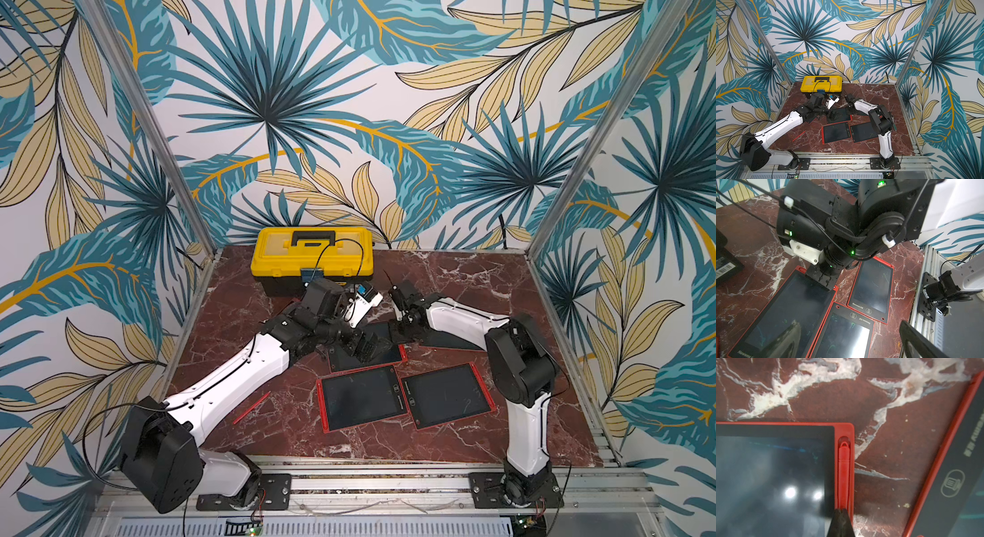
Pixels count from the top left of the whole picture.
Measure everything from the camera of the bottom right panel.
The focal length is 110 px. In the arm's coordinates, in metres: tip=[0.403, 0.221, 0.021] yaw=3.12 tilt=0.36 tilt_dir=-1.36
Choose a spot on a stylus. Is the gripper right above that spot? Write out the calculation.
Stylus: at (843, 471)
Spot straight below the gripper: (840, 510)
Gap right in the picture ≈ 0.002 m
Gap up in the picture ≈ 0.035 m
Picture right, in the arm's axes = (cos(yaw), sin(yaw)) = (cos(3.12), sin(3.12)) = (-1.000, 0.022)
Picture up, in the arm's axes = (-sin(yaw), cos(yaw)) = (-0.022, -1.000)
Move = gap right · picture right + gap up · picture up = 0.002 · (-1.000, 0.022) + 0.035 · (-0.022, -1.000) = (-0.003, -0.035) m
Goal = tip + move = (0.403, 0.221) + (-0.003, -0.035) = (0.400, 0.186) m
Length of the move = √((-0.003)² + (-0.035)²) = 0.035 m
Lined up (within 0.02 m)? 0.035 ≥ 0.02, so no
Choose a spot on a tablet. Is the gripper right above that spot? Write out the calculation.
Tablet: at (751, 481)
Spot straight below the gripper: (840, 510)
Gap right in the picture ≈ -0.083 m
Gap up in the picture ≈ 0.021 m
Picture right, in the arm's axes = (cos(yaw), sin(yaw)) = (cos(3.12), sin(3.12)) = (-1.000, 0.022)
Picture up, in the arm's axes = (-sin(yaw), cos(yaw)) = (-0.022, -1.000)
Move = gap right · picture right + gap up · picture up = -0.083 · (-1.000, 0.022) + 0.021 · (-0.022, -1.000) = (0.083, -0.023) m
Goal = tip + move = (0.403, 0.221) + (0.083, -0.023) = (0.486, 0.198) m
Length of the move = √(0.083² + (-0.023)²) = 0.086 m
Lined up (within 0.02 m)? 0.086 ≥ 0.02, so no
